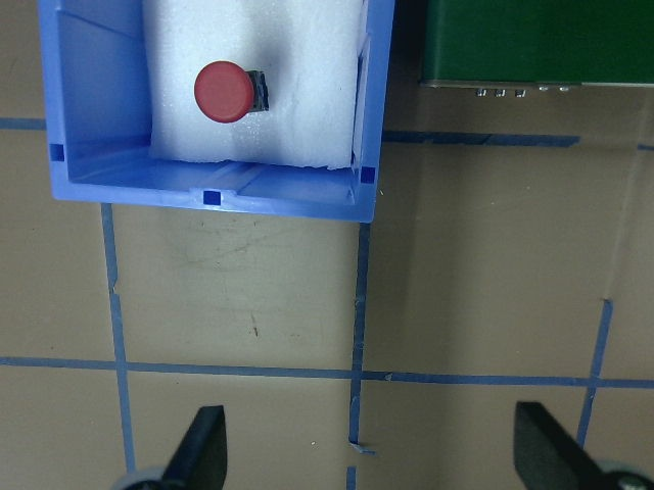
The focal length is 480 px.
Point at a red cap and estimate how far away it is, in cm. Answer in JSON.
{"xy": [223, 86], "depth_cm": 30.9}
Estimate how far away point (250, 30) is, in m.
0.363
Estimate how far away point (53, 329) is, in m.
0.498
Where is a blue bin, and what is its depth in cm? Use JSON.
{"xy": [98, 114], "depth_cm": 33.5}
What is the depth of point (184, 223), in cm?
45.7
